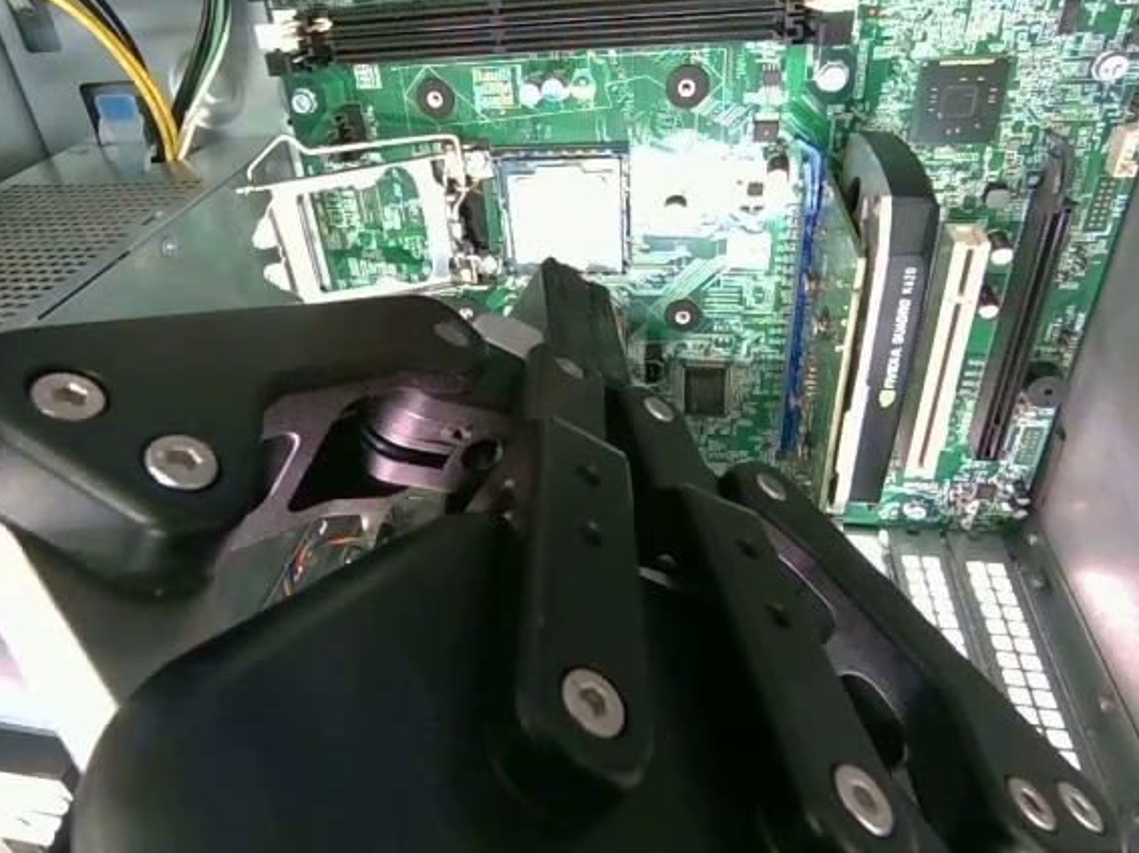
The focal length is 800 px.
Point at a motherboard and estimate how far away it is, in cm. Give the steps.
Location: (830, 123)
Endpoints: (268, 209), (1123, 209)
Size in pixels = 1123 - 268 = 855 px
Actual size ≈ 24.7 cm
Distance from the camera = focal length · actual size / size in pixels = 800 · 24.7 / 855 = 23.1 cm
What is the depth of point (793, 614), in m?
0.086
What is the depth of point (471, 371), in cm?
11.4
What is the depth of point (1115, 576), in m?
0.231
